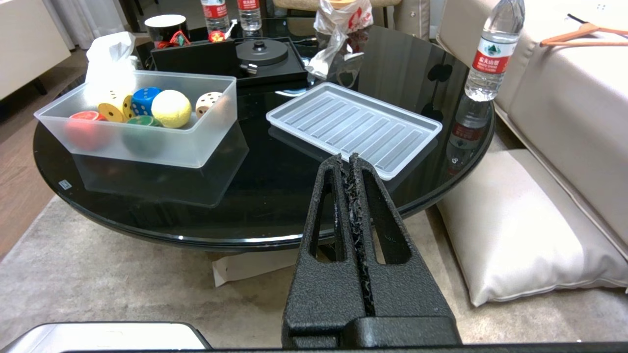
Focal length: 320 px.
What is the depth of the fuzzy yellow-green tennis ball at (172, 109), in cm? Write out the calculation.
Real size ≈ 6.4 cm
Edge pixels: (157, 94), (186, 123)
Size in the image = √((186 − 157)² + (123 − 94)²) = 41 px
Depth = focal length × real size / size in the image = 320 × 6.4 / 41 = 50.0 cm
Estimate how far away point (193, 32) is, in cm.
90.9
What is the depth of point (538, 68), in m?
0.92
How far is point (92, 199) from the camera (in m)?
0.44
